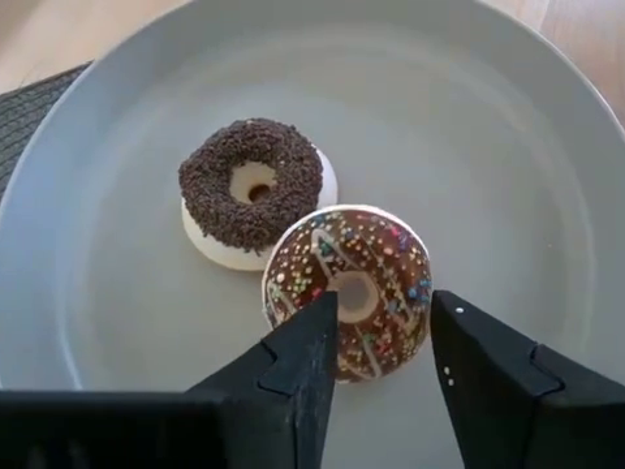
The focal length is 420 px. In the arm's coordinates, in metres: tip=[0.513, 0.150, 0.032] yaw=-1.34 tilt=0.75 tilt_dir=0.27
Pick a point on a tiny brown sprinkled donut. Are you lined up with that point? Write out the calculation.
Tiny brown sprinkled donut: pixel (348, 293)
Spot straight below the gripper: (387, 314)
Error right in the image ≈ -0.010 m
Error up in the image ≈ 0.005 m
Image right, in the arm's axes = (cos(yaw), sin(yaw)) = (cos(-1.34), sin(-1.34)) = (0.229, -0.973)
Image up, in the arm's axes = (-sin(yaw), cos(yaw)) = (0.973, 0.229)
Move = error right × image right + error up × image up = -0.010 × (0.229, -0.973) + 0.005 × (0.973, 0.229) = (0.003, 0.011) m
Goal = tip + move = (0.513, 0.150) + (0.003, 0.011) = (0.516, 0.161) m
Length of the move = √(0.003² + 0.011²) = 0.011 m
Lined up (within 0.02 m)? 0.011 < 0.02, so yes
